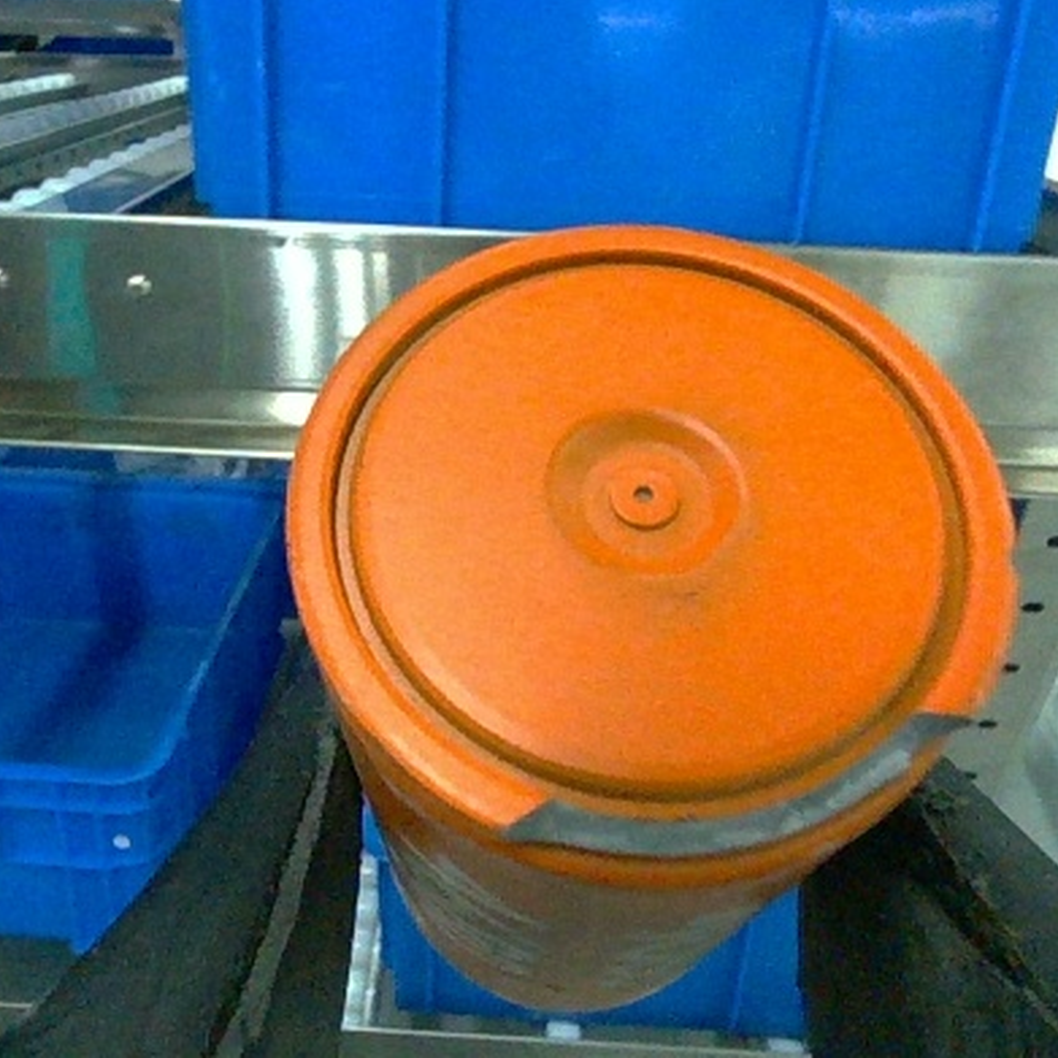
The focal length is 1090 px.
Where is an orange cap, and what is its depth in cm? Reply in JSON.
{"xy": [656, 529], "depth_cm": 6.5}
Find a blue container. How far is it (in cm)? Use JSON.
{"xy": [764, 1], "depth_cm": 37.9}
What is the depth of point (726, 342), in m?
0.07
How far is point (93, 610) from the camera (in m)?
1.12
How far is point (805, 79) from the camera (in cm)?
39.0
